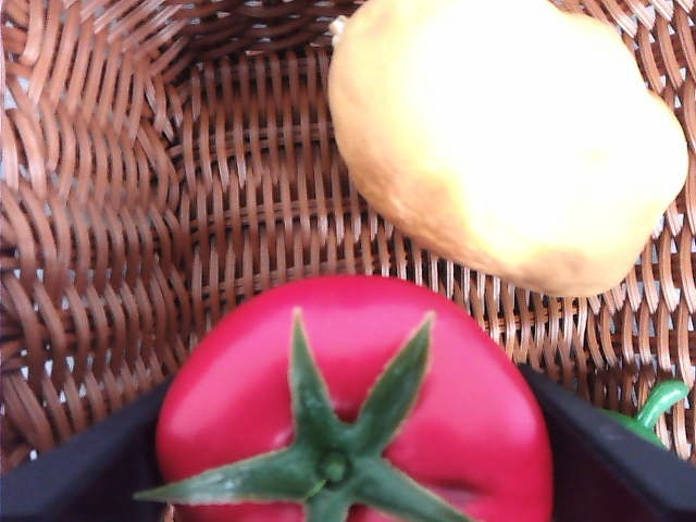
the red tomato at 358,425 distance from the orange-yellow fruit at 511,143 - 7 cm
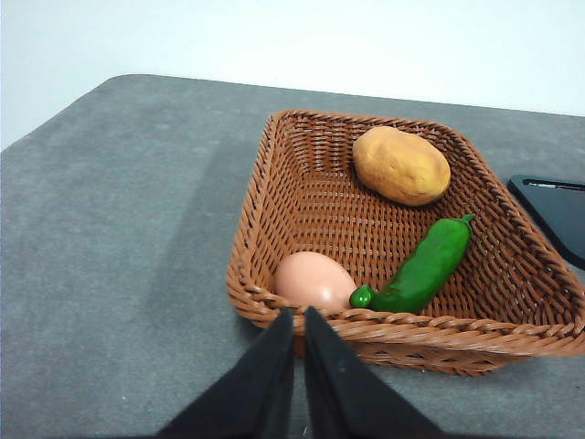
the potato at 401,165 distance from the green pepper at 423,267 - 11 cm
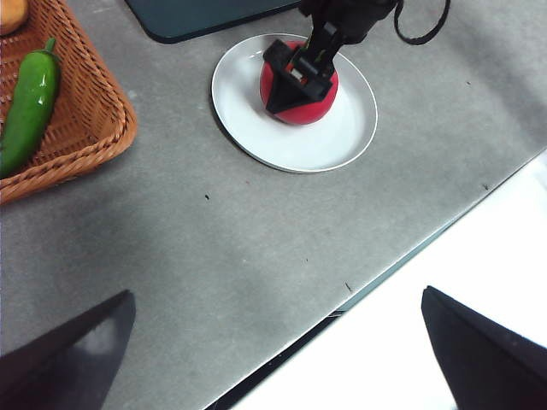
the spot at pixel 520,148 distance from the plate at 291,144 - 30 cm
